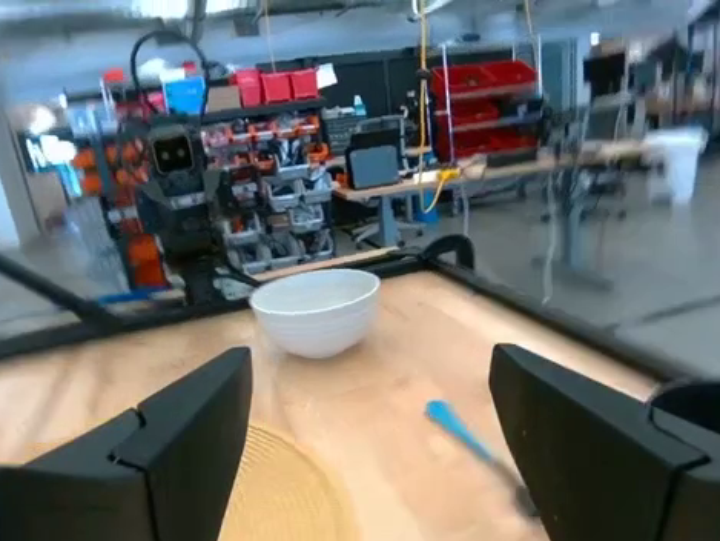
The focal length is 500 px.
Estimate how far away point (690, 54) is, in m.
4.305
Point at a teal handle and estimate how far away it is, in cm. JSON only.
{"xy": [439, 412], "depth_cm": 42.2}
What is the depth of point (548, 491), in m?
0.084
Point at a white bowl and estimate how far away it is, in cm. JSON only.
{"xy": [313, 294], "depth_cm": 62.2}
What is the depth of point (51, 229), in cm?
485.6
